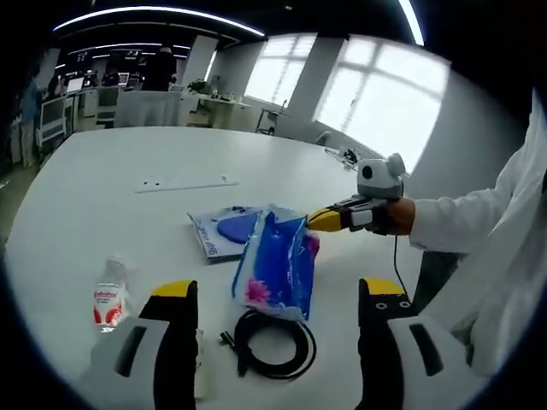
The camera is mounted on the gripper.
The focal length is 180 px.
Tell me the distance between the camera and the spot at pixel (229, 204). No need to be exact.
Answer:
0.42 m.
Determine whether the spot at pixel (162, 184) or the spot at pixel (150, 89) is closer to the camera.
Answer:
The spot at pixel (162, 184).
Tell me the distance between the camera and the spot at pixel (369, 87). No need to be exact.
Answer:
1.90 m.
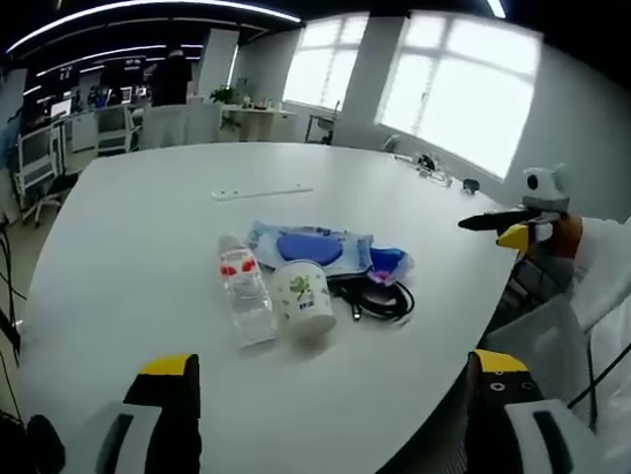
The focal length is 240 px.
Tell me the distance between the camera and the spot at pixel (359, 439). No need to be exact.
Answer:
0.18 m.
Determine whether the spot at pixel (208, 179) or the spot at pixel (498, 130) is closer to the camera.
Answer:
The spot at pixel (208, 179).
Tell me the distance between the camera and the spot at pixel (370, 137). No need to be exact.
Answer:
1.95 m.
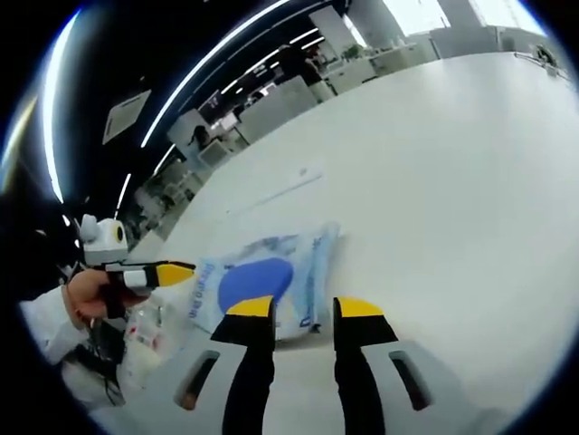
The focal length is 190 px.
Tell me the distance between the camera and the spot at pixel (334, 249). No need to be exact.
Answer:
0.18 m.
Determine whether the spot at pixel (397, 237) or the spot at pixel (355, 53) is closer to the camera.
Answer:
The spot at pixel (397, 237).
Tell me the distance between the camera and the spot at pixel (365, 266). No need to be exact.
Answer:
0.15 m.
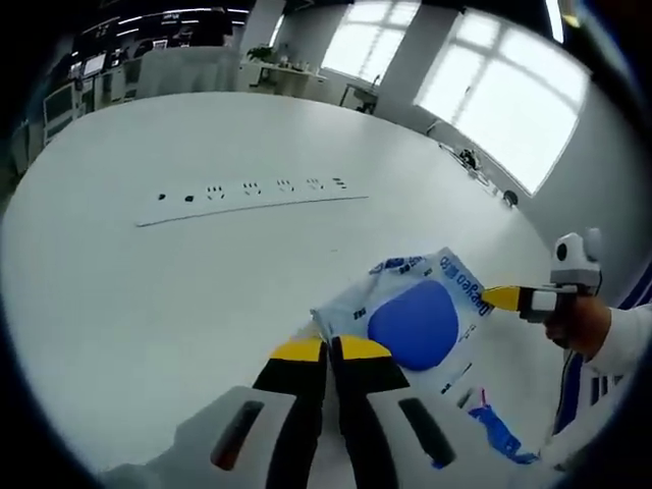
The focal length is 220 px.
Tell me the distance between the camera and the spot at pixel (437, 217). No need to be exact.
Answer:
0.35 m.
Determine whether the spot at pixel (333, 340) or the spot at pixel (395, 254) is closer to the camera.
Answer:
The spot at pixel (333, 340).
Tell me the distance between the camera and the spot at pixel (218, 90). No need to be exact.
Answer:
1.80 m.
